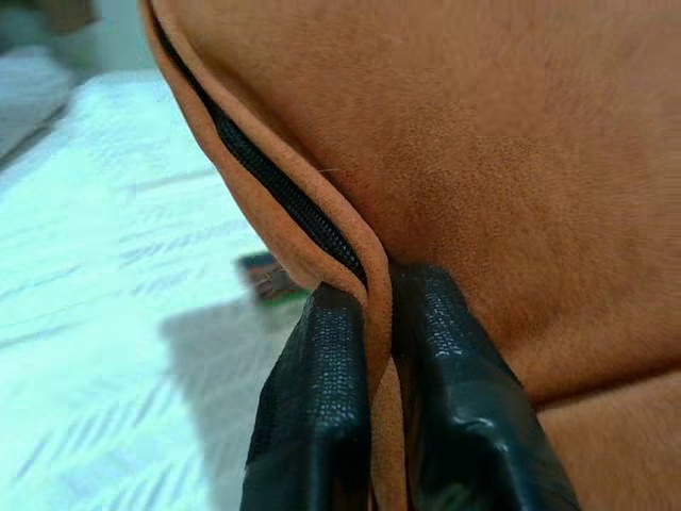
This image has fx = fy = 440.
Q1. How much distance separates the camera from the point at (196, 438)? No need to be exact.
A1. From where the picture was taken, the point at (196, 438) is about 37 cm away.

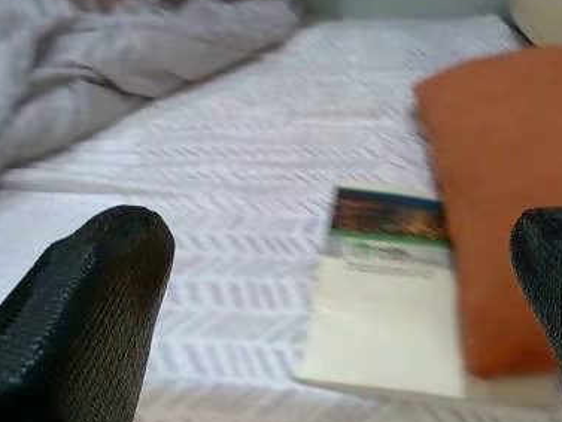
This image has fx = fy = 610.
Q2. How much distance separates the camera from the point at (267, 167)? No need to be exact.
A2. From where the picture was taken, the point at (267, 167) is about 76 cm away.

